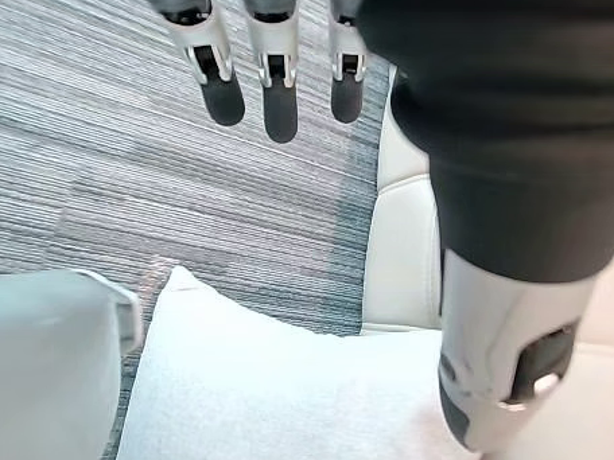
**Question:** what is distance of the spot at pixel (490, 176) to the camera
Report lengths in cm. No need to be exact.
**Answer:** 6 centimetres

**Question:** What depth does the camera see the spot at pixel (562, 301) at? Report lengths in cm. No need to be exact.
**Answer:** 6 centimetres

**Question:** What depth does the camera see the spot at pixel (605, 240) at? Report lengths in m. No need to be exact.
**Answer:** 0.06 metres

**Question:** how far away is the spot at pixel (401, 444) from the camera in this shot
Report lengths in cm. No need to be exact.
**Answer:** 30 centimetres

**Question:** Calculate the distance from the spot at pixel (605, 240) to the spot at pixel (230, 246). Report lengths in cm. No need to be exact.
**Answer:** 54 centimetres

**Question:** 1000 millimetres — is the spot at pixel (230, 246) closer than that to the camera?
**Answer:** yes

